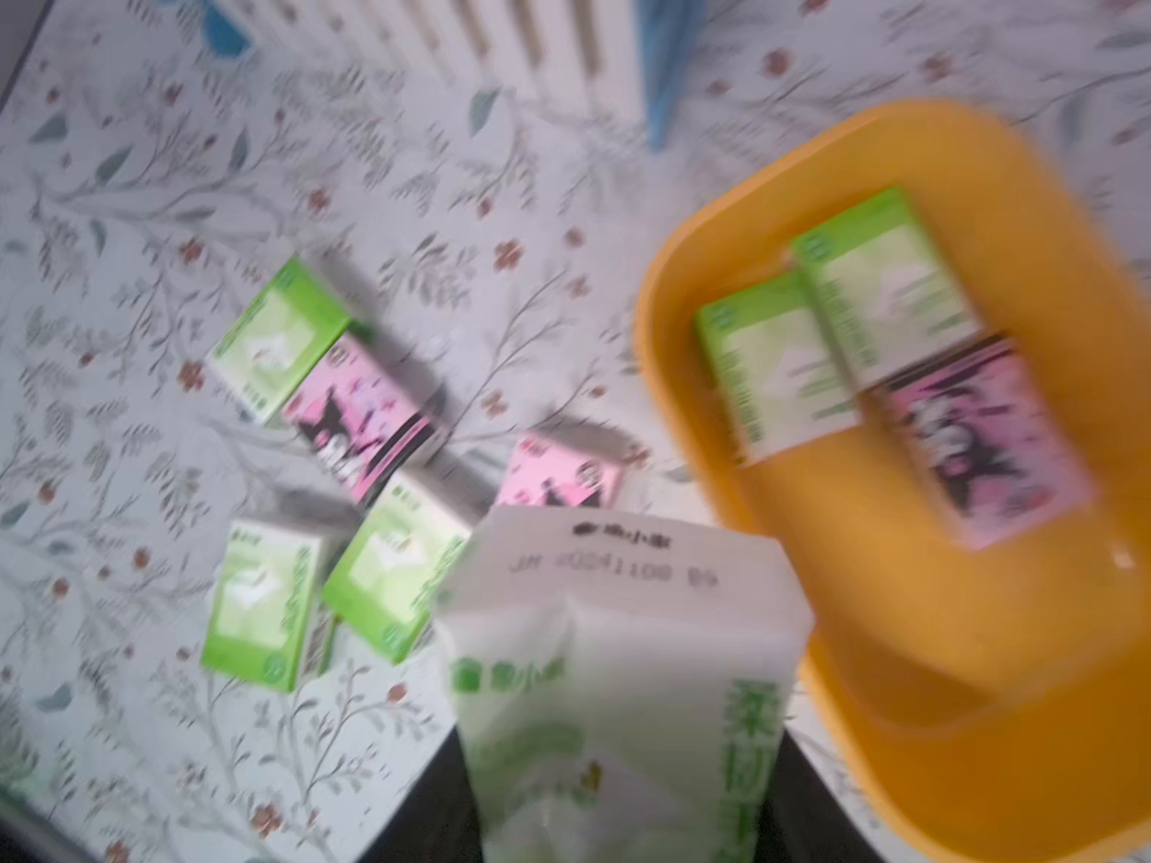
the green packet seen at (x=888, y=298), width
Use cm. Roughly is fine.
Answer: 6 centimeters, roughly.
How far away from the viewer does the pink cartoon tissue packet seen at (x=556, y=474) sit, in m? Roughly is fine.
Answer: Looks like 0.24 meters.
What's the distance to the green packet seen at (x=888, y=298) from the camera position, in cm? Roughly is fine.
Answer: 22 centimeters.
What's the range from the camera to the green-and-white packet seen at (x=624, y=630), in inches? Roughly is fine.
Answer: It's roughly 2 inches from the lens.
